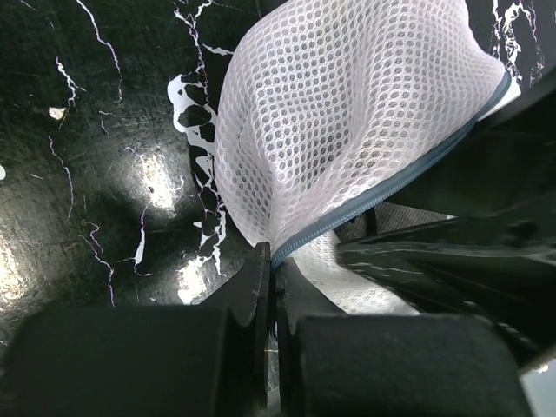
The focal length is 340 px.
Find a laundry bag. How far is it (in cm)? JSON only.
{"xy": [347, 114], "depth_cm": 13.1}
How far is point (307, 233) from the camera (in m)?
0.114
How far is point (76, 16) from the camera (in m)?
0.148
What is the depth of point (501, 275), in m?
0.107
